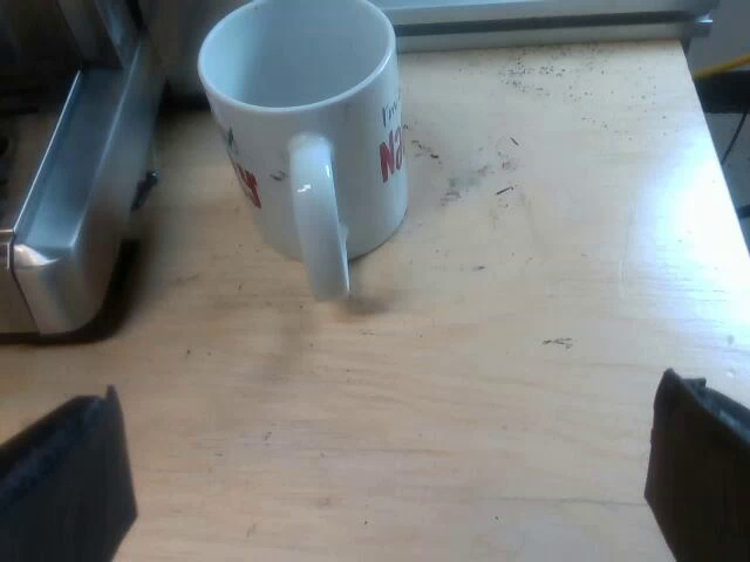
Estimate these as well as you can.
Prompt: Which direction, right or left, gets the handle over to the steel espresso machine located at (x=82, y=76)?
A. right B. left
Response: B

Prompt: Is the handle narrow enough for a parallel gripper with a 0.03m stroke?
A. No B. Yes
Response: B

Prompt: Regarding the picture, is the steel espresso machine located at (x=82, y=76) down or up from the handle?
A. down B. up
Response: B

